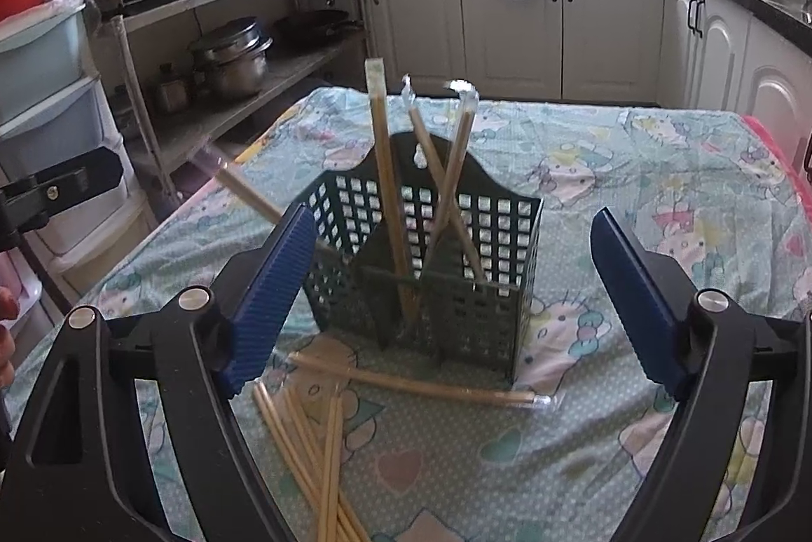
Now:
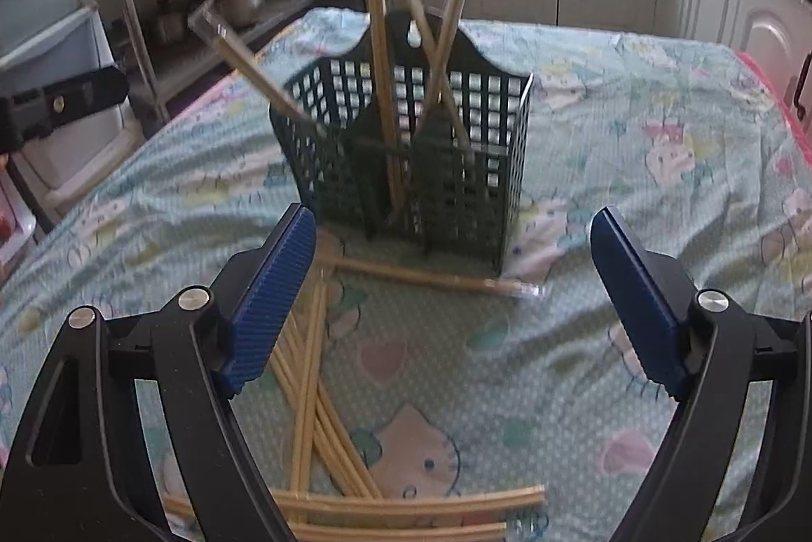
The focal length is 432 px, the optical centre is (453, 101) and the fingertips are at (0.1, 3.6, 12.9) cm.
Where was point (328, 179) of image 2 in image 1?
[338, 296]
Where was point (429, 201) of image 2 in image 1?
[439, 312]
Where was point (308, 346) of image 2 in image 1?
[326, 455]
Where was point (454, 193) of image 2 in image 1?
[464, 304]
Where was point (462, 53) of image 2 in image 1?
[470, 178]
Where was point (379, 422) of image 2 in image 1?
[398, 527]
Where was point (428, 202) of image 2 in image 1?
[438, 313]
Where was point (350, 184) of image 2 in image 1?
[361, 301]
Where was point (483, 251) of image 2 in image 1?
[494, 363]
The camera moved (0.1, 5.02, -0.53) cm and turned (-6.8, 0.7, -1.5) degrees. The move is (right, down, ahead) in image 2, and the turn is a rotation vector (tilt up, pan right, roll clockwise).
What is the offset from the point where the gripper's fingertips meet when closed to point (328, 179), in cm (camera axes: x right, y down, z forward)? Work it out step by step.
Same point in image 1: (338, 296)
Lens distortion: too large to triangulate
Estimated depth ≈ 31.3 cm
Right of the camera ≈ -9.4 cm
Down from the camera ≈ 5.9 cm
From the fingertips = (right, down, depth) - fingertips = (-9.4, 5.9, 31.3) - (0.1, 3.6, 12.9) = (-9.5, 2.3, 18.4) cm
Between the fingers? no
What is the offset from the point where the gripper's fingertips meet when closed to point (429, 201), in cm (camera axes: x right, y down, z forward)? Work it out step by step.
Same point in image 1: (439, 312)
Lens distortion: too large to triangulate
Estimated depth ≈ 28.8 cm
Right of the camera ≈ -1.7 cm
Down from the camera ≈ 6.8 cm
From the fingertips = (right, down, depth) - fingertips = (-1.7, 6.8, 28.8) - (0.1, 3.6, 12.9) = (-1.8, 3.2, 15.9) cm
Between the fingers? no
